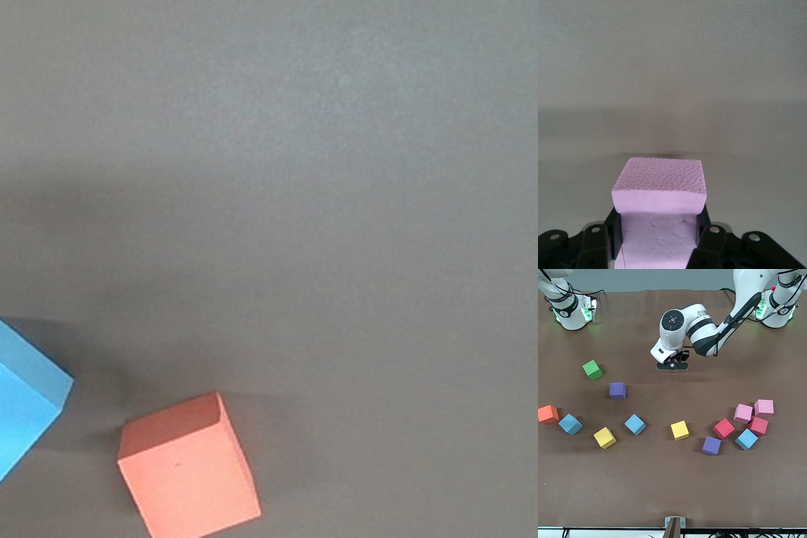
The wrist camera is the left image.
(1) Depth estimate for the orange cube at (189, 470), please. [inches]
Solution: About 15.9 inches.
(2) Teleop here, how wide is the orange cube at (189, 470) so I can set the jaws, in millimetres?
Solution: About 66 millimetres.
